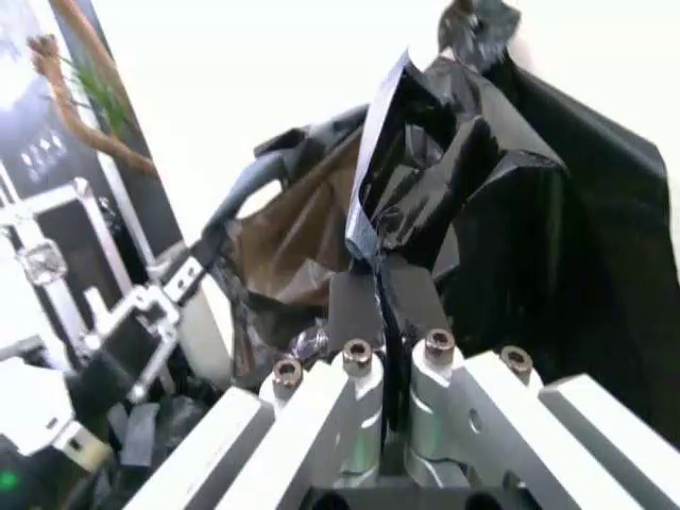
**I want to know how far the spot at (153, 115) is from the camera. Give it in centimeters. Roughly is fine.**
68 centimetres

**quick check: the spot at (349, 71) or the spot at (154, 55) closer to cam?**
The spot at (349, 71)

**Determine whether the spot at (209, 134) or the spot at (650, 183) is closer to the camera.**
The spot at (650, 183)

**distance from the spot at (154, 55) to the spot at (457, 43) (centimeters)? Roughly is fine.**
54 centimetres

